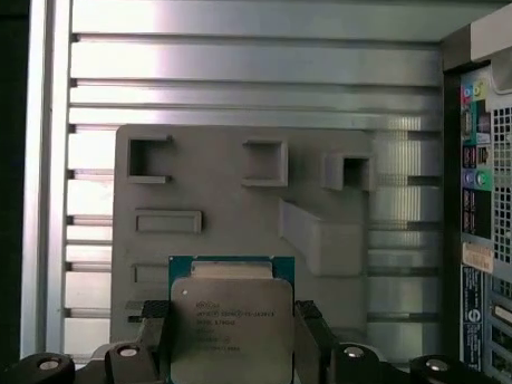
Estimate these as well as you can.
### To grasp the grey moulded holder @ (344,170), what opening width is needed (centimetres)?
4.7 cm

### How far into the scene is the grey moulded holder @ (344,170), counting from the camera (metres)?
0.370 m

